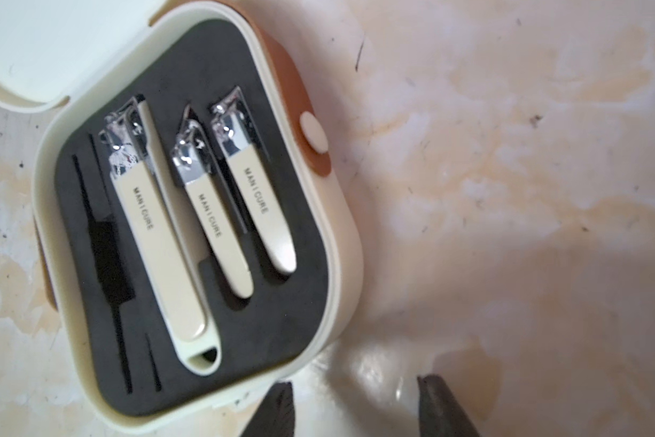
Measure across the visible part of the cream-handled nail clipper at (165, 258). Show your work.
Real size ≈ 8.7 cm
Edge pixels: (119, 109), (201, 374)
Size in the image = √((201 - 119)² + (374 - 109)²) = 277 px
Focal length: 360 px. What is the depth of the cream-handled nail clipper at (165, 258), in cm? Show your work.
Depth = focal length · real size / size in the image = 360 · 8.7 / 277 = 11.3 cm
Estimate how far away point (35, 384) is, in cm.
16.0
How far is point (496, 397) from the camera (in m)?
0.10
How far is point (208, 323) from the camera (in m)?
0.11
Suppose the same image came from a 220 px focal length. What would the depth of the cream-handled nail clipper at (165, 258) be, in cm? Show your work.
Depth = focal length · real size / size in the image = 220 · 8.7 / 277 = 6.9 cm
